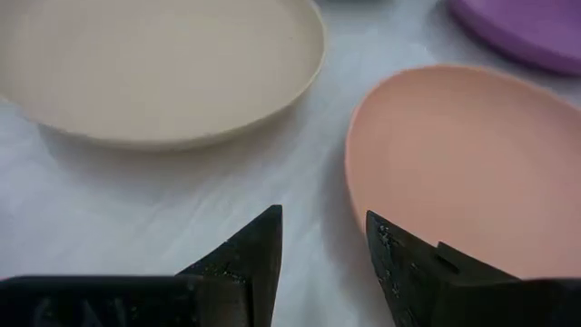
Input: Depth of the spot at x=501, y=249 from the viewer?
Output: About 160 mm.
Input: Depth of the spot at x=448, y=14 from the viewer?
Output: About 300 mm.
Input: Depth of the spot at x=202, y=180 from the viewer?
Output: About 163 mm.
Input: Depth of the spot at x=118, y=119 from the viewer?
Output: About 169 mm.
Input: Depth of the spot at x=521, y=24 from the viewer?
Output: About 304 mm.
